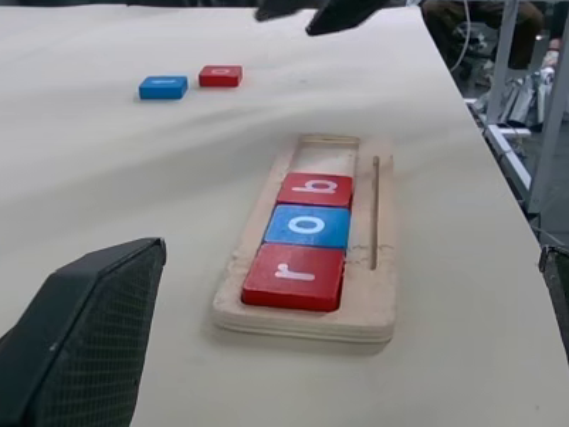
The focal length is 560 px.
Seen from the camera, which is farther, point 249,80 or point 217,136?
point 249,80

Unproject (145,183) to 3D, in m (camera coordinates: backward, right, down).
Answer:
(-0.273, -0.067, -0.014)

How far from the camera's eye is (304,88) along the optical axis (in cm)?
41.0

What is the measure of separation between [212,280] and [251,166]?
3.92 inches

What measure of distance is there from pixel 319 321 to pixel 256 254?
40 millimetres

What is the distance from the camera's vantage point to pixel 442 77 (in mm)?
439

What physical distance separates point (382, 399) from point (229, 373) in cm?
4.4

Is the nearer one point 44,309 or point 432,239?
point 44,309

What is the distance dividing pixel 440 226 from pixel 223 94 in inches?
8.65

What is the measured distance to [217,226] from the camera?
237mm

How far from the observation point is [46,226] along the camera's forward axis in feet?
0.779

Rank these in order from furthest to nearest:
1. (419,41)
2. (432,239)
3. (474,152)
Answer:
(419,41) → (474,152) → (432,239)

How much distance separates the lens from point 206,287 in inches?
7.83

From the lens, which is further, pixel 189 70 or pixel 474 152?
pixel 189 70

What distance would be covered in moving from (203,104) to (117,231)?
0.171m

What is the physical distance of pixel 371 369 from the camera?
16.1cm

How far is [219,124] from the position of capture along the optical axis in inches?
13.56

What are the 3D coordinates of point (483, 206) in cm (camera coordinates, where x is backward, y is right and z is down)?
(-24.8, 8.9, -0.3)

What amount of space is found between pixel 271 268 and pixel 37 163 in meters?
0.170

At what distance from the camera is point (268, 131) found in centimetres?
33.3

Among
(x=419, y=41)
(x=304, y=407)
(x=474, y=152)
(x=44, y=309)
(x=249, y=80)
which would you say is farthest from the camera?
(x=419, y=41)

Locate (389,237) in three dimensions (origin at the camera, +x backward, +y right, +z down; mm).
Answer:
(-211, 40, 9)

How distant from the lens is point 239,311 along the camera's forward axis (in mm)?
175
